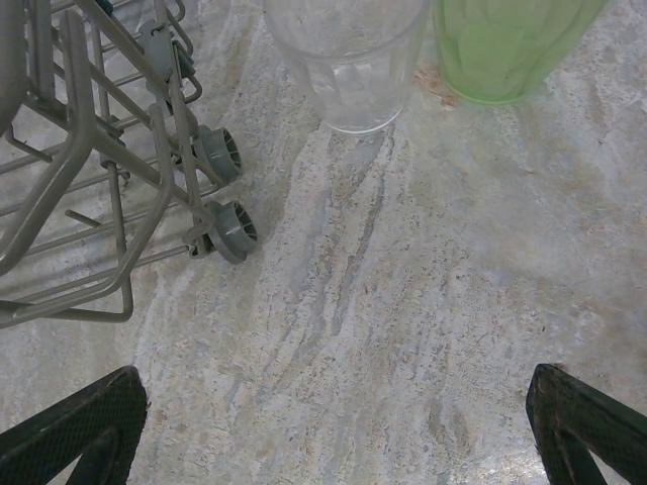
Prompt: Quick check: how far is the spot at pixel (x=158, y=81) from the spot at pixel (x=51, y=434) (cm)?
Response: About 14.1 cm

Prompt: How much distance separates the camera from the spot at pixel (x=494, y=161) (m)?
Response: About 0.217 m

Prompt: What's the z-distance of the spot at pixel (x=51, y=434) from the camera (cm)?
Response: About 6.5 cm

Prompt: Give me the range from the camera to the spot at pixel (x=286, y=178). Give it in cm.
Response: About 23.5 cm

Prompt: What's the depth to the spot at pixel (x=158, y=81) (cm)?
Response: About 16.3 cm

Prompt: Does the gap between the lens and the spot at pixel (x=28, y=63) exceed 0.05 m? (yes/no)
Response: Yes

